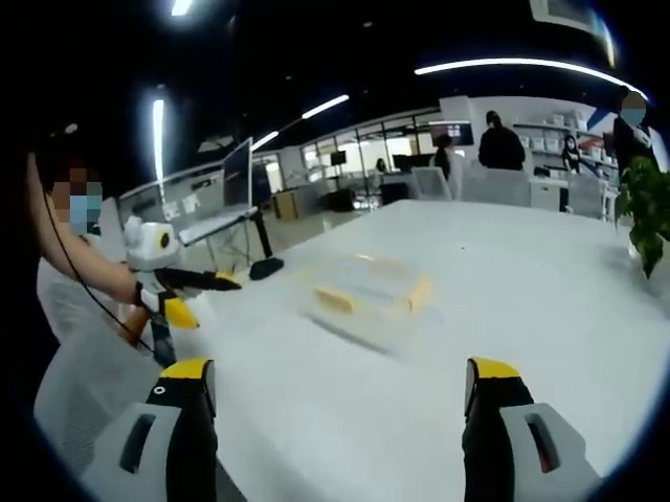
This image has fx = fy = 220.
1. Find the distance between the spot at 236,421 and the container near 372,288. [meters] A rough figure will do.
~0.32 m
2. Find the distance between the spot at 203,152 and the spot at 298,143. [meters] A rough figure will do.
~2.54 m
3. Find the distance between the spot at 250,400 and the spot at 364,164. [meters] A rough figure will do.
~5.86 m
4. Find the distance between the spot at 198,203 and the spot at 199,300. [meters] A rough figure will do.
~5.06 m
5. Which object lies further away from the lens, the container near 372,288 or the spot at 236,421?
The container near 372,288
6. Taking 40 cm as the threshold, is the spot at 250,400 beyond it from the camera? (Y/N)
N
